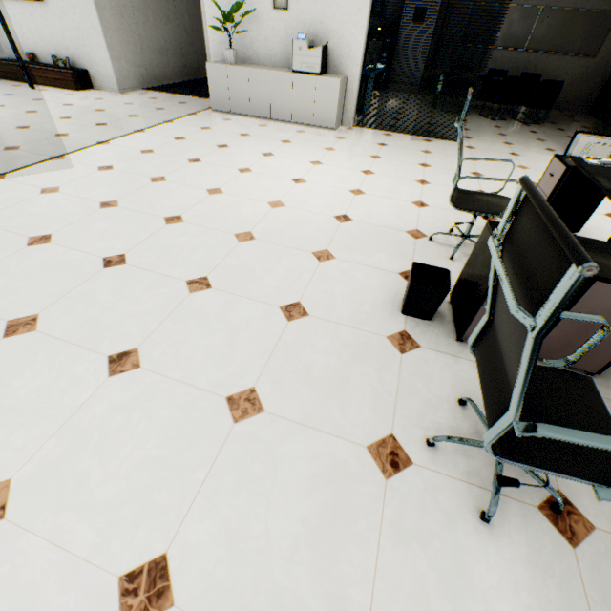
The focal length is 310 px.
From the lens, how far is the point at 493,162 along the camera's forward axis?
4973mm

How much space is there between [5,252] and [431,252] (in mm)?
3526

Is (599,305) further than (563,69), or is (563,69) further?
(563,69)

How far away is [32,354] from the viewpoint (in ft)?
5.65

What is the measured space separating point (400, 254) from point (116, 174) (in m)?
3.41

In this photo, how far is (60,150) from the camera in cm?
410

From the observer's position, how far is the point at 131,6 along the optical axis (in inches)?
265

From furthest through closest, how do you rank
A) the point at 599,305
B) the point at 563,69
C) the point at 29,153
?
the point at 563,69
the point at 29,153
the point at 599,305

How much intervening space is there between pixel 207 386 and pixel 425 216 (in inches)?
113

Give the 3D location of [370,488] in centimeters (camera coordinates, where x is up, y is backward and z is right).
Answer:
(-80, -133, 29)

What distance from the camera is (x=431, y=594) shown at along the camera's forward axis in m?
1.09

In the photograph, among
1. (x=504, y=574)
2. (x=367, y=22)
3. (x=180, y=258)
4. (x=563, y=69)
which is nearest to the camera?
(x=504, y=574)

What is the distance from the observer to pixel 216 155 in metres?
4.36

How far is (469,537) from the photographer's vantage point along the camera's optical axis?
4.03 ft

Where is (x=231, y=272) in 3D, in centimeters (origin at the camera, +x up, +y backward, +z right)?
(26, -239, -58)

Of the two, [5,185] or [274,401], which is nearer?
[274,401]

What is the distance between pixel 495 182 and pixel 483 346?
410cm

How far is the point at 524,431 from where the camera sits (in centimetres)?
85

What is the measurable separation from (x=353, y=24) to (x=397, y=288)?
5343 millimetres

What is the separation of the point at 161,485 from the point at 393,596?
3.22ft

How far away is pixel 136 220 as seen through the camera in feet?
9.47

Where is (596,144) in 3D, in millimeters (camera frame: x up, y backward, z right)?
(1494, -2838, 2700)

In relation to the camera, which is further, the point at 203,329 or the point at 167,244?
the point at 167,244
